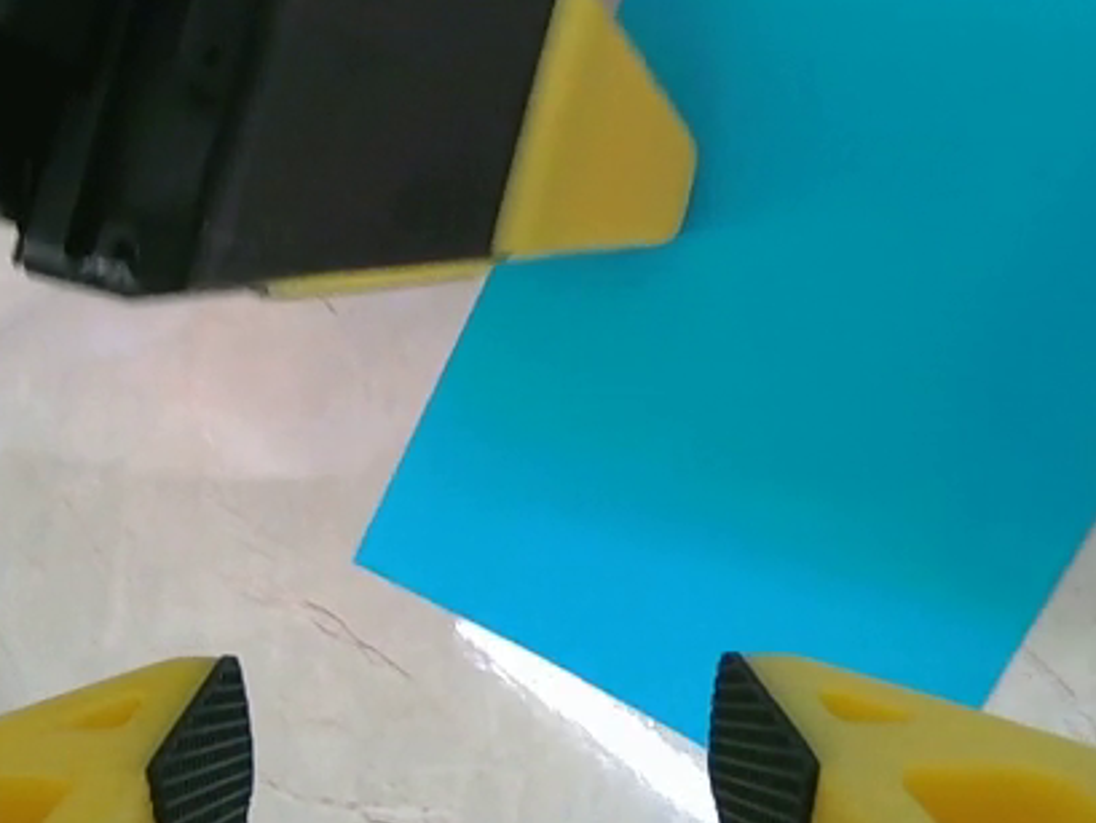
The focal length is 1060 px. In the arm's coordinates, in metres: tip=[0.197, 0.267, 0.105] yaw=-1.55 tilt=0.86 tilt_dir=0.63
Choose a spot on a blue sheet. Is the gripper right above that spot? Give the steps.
Blue sheet: pixel (976, 1)
Going straight down, the gripper lands at: (809, 628)
Error right in the picture ≈ 0.036 m
Error up in the picture ≈ 0.099 m
Picture right, in the arm's axes = (cos(yaw), sin(yaw)) = (cos(-1.55), sin(-1.55)) = (0.021, -1.000)
Picture up, in the arm's axes = (-sin(yaw), cos(yaw)) = (1.000, 0.021)
Move = error right × picture right + error up × picture up = 0.036 × (0.021, -1.000) + 0.099 × (1.000, 0.021) = (0.100, -0.034) m
Goal = tip + move = (0.197, 0.267) + (0.100, -0.034) = (0.297, 0.233) m
Distance to move = √(0.100² + (-0.034)²) = 0.106 m
Lined up (within 0.02 m)? 0.106 ≥ 0.02, so no
